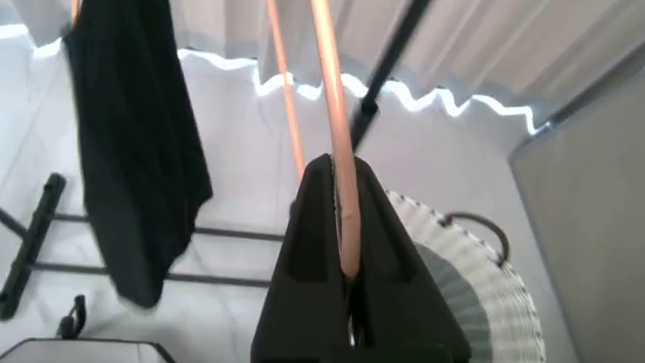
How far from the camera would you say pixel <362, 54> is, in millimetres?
about 1343 millimetres

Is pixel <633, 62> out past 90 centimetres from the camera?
yep

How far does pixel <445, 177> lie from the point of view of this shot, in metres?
about 1.399 metres

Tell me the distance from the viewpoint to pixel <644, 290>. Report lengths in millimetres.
about 1039 millimetres

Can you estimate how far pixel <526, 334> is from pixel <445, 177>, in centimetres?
about 73.6 centimetres

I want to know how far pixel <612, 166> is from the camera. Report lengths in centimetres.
about 116.1 centimetres

